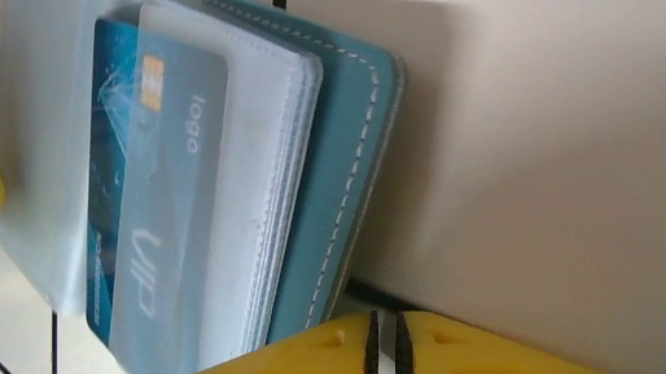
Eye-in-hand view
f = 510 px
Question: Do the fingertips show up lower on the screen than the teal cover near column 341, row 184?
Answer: Yes.

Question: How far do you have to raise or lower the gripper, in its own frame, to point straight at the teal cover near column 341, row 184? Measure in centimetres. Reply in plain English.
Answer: Move 2.9 cm up.

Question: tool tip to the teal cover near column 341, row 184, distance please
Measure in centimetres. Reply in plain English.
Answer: It measures 3.1 cm.

